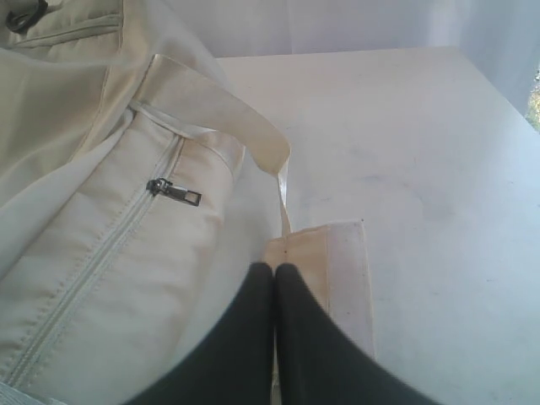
Query: the move, not forward, that aims the claw at the pale strap at pixel [175, 93]?
Result: 68 mm to the left, 30 mm up
Query: What is the projected distance from the fingertips to the pale strap at pixel [175, 93] along the approach direction?
Result: 211 mm
